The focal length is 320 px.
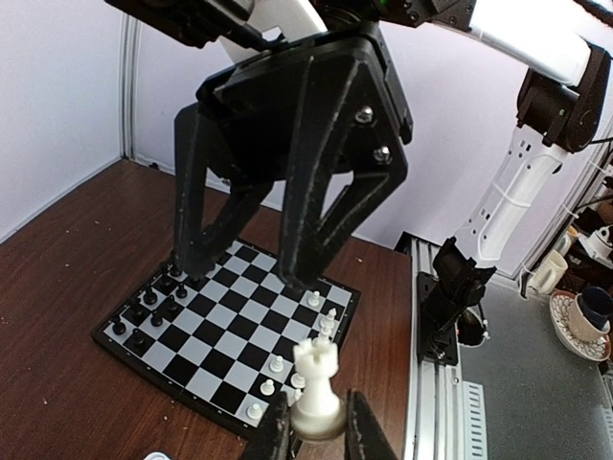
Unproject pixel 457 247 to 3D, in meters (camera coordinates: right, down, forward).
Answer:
(0.200, 0.012, 0.424)

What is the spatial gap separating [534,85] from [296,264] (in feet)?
1.190

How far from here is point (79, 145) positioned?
547 mm

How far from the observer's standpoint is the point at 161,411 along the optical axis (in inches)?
11.67

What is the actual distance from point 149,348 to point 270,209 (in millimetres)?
381

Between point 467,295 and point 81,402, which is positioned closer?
point 81,402

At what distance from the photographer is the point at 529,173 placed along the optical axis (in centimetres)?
31.8

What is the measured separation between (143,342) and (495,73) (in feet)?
2.260

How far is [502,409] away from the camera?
1.272 feet

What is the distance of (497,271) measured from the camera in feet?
2.184

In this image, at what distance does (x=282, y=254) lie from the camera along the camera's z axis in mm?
99

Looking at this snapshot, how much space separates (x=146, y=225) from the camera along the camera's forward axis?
0.518 meters

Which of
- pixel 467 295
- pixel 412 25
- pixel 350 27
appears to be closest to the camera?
pixel 350 27

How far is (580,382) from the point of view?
450 millimetres

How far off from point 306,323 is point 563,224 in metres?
0.589

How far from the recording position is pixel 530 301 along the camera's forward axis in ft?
2.012

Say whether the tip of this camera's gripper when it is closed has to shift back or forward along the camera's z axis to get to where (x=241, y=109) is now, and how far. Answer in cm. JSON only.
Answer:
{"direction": "forward", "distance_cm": 4.7}

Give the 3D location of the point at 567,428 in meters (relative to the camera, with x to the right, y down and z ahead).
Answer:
(0.426, 0.320, 0.364)

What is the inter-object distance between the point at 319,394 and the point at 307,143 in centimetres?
7.5

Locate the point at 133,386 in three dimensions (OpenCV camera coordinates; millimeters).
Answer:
(-210, 171, 307)

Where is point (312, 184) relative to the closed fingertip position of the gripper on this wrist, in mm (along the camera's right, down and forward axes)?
(-2, -70, 6)

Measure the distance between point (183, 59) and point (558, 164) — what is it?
692mm

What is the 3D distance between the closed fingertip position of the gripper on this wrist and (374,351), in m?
0.372

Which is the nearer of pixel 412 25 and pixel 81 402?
pixel 412 25

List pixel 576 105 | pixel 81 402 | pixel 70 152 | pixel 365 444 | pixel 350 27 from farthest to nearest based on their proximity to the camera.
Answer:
pixel 70 152, pixel 81 402, pixel 576 105, pixel 350 27, pixel 365 444

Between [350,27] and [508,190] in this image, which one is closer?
[350,27]

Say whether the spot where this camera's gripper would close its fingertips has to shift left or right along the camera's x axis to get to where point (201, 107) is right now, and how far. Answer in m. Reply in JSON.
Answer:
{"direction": "left", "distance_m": 0.055}
